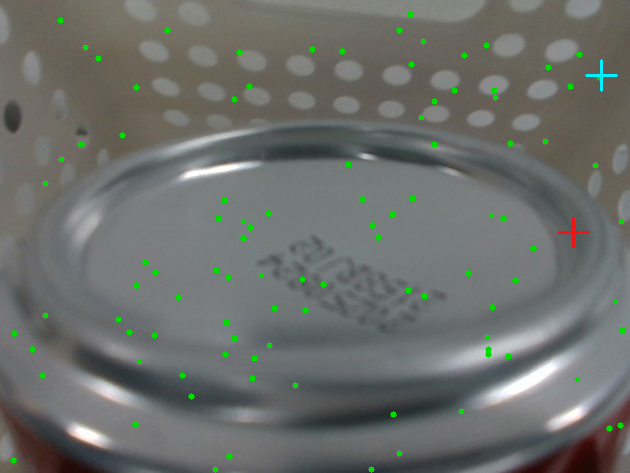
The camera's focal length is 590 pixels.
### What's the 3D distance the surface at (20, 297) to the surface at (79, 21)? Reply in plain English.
Somewhere around 106 mm.

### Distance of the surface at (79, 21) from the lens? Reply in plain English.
I'd say 190 mm.

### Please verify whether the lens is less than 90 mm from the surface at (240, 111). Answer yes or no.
no

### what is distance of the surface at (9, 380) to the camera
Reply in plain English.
About 212 mm from the camera.

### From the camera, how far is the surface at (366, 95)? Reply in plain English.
About 198 mm from the camera.

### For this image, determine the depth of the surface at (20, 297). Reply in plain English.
That's 233 mm.

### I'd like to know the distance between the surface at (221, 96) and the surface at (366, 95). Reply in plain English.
Roughly 52 mm in a straight line.

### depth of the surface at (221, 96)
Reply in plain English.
211 mm, roughly.

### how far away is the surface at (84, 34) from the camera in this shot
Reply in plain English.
I'd estimate 193 mm.

